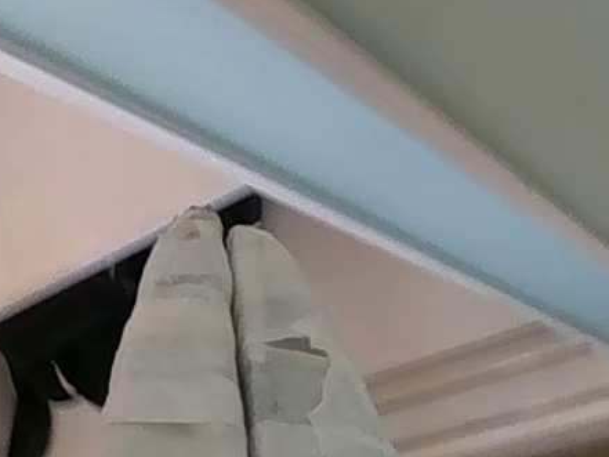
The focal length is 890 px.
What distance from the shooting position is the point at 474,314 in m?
0.90

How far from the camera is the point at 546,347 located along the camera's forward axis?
0.87 metres

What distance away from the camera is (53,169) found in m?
0.56

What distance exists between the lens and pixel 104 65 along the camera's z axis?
265 millimetres

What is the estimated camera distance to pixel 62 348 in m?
1.06

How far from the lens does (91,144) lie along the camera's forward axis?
1.794 feet

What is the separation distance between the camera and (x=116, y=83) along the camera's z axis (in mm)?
275

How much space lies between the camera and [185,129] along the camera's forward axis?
303 millimetres

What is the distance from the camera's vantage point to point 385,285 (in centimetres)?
96.0
